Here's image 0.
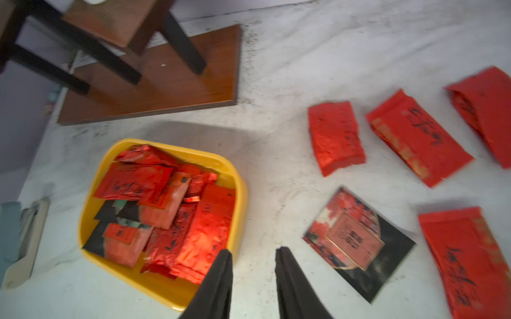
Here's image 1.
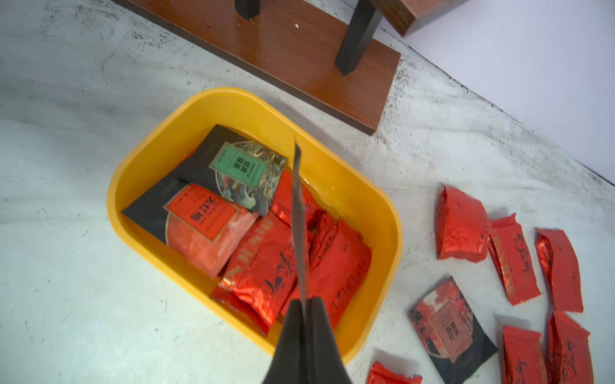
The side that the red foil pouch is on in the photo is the right.
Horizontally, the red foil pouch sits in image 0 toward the left.
